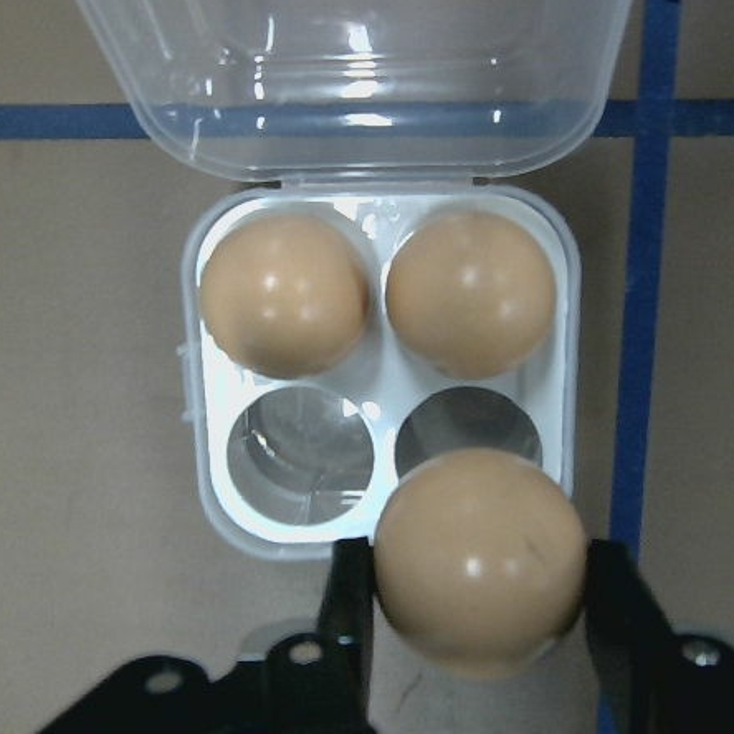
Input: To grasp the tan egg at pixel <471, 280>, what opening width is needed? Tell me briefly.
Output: My estimate is 3.9cm.
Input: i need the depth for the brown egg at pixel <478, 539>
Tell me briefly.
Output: It's 13.8cm away.
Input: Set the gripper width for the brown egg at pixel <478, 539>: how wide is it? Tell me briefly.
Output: Around 4.0cm, I'd say.
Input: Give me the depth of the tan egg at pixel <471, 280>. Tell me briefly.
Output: Its depth is about 16.9cm.
